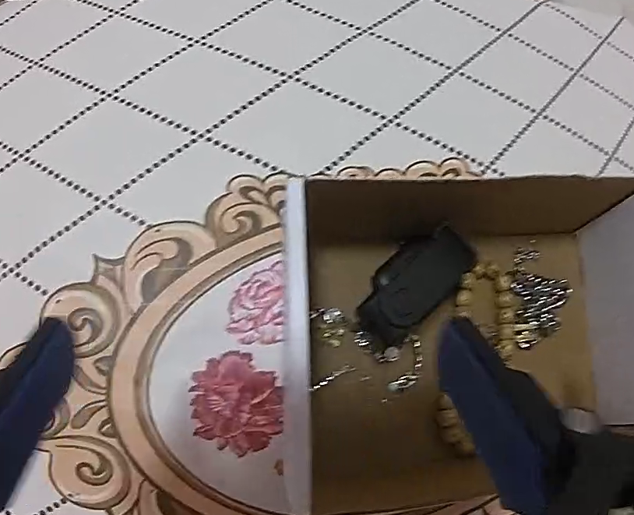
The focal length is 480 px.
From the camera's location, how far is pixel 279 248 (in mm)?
232

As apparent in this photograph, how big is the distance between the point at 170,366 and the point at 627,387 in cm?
22.8

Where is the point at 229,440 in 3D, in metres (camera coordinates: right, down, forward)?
(-0.037, 0.085, 0.206)

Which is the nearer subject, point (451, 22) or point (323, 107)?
point (323, 107)

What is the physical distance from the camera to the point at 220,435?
20.6 centimetres

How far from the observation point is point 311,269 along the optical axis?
0.754ft

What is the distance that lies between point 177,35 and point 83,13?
72 millimetres

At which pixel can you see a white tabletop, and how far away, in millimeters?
(220, 78), 253 millimeters

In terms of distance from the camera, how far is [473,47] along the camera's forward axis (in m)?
0.283

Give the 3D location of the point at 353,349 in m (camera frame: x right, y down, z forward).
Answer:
(0.017, 0.043, 0.222)

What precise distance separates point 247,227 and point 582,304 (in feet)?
0.626

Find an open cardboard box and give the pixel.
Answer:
[453, 195]

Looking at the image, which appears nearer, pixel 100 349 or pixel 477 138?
pixel 100 349

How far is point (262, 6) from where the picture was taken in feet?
0.890

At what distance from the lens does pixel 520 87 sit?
0.279 metres

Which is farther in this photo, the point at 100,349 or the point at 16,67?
the point at 16,67

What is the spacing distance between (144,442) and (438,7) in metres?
0.316

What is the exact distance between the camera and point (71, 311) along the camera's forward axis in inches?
8.27

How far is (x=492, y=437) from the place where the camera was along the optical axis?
86 mm
